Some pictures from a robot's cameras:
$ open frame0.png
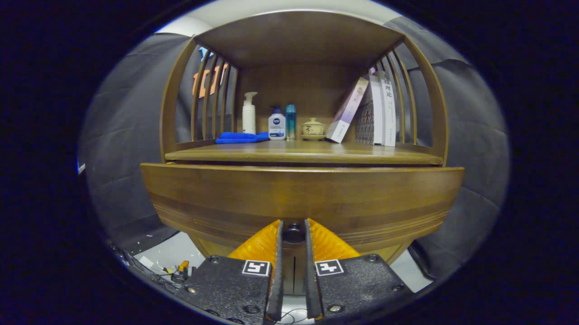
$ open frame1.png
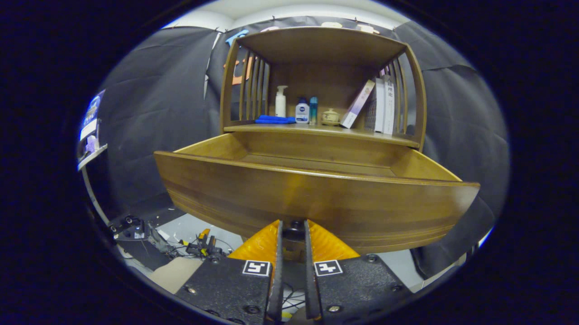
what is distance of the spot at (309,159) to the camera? 44.7 centimetres
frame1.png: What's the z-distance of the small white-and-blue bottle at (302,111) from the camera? 60.0 centimetres
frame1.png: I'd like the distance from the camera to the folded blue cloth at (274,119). 53.8 centimetres
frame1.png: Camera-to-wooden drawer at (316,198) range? 13.2 centimetres
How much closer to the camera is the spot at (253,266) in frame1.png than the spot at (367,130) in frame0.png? 32.1 centimetres
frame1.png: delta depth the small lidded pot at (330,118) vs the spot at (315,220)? 40.9 centimetres
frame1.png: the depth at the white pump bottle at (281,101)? 57.4 centimetres
